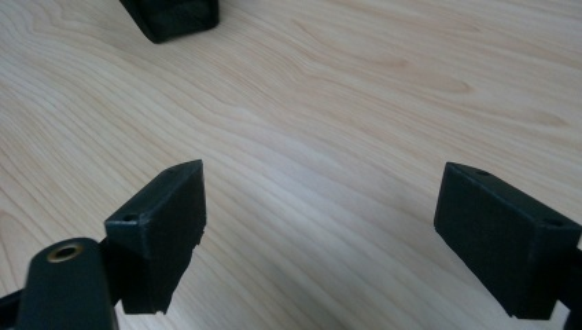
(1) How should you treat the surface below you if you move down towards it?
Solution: I should come down slowly and touch it lightly so that I don't scratch it or jam my fingers.
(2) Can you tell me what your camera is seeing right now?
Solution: I see a pale wood-grain surface with dark gripper fingers on both sides at the bottom and part of a black object at the top left.
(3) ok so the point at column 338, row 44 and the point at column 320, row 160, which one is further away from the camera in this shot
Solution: the point at column 338, row 44
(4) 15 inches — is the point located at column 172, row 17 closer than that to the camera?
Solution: yes
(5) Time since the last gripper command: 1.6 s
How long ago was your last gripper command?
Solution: My last gripper command was 1.6 seconds ago.
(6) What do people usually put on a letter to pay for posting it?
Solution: A postage stamp
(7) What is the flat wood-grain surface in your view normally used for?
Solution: A flat surface like that is normally used for resting and working on things.
